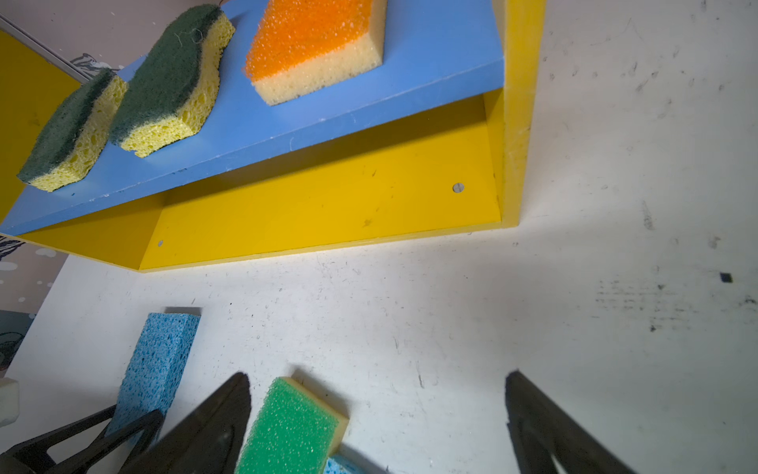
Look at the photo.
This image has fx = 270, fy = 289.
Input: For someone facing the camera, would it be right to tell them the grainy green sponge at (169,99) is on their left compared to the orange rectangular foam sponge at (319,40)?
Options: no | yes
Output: no
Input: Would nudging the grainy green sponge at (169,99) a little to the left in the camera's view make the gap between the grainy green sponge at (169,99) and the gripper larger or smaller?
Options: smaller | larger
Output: larger
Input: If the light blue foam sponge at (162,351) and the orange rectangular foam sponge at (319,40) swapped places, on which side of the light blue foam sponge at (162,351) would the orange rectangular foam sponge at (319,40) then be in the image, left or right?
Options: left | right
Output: left
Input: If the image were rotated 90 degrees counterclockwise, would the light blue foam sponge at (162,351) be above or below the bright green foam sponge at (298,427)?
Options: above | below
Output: below
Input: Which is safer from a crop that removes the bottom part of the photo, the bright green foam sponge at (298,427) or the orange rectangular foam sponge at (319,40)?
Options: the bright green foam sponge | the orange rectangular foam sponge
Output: the orange rectangular foam sponge
